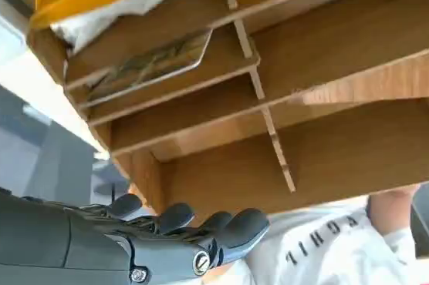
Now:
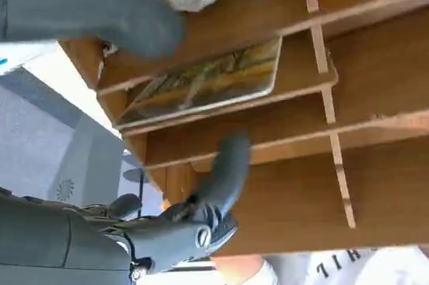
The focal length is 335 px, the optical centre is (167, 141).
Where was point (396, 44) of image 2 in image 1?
[307, 33]
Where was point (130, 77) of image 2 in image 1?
[92, 70]
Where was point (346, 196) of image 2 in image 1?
[284, 163]
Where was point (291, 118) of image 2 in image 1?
[230, 99]
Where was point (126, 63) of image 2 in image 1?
[86, 61]
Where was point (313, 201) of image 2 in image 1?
[260, 174]
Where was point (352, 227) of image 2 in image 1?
[293, 191]
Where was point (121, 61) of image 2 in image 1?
[82, 59]
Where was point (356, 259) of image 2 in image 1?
[319, 244]
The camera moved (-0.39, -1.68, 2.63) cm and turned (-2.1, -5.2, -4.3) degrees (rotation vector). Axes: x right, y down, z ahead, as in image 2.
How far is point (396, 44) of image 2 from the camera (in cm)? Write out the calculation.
In image 1: (307, 33)
Lens distortion: small
Without the rotation = (307, 33) rotated by (2.1, 5.2, 4.3) degrees = (355, 27)
Disparity in x = 355 − 396 = -41 px
Pixels from centre = 355 − 167 = 188 px
Depth = (focal length × move right − pixels from centre × move ahead) / disparity = (335 × (-0.39) − 188 × 2.63) / (-41) = (-130.65 − 494.44) / (-41) = -625.09 / (-41) = 15.2 cm
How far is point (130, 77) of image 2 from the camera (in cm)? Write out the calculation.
In image 1: (92, 70)
Lens distortion: small
Without the rotation = (92, 70) rotated by (2.1, 5.2, 4.3) degrees = (129, 54)
Disparity in y = 54 − 77 = -23 px
Pixels from centre = 54 − 141 = -87 px
Depth = (focal length × move down − pixels from centre × move ahead) / disparity = (335 × (-1.68) − (-87) × 2.63) / (-23) = (-562.8 − (-228.81)) / (-23) = -333.99 / (-23) = 14.5 cm
